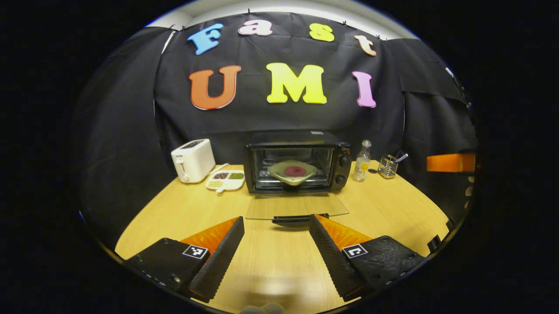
- The surface at <283, 250> or the surface at <345, 172>, farther from camera?
- The surface at <345, 172>
- Please report how much more distance separates the camera from the surface at <390, 154> than from the surface at <164, 190>. Use centimetres.
- About 36.1 centimeters
- Where along the depth axis is the surface at <240, 147>, counting from the camera, in centimetres?
- About 70.0 centimeters
- The surface at <283, 250> from the surface at <324, 165>, distance, in centimetres?
- About 32.7 centimeters
- Depth comparison between the surface at <181, 244> and the surface at <324, 165>: which is farther?
- The surface at <324, 165>
- Kindly provide the distance between the surface at <181, 244> and the surface at <345, 172>. Use centimetres.
- About 43.6 centimeters
- In three-dimensional space, how far apart are the surface at <164, 190> and the surface at <240, 147>, in centimetres?
- About 44.8 centimeters
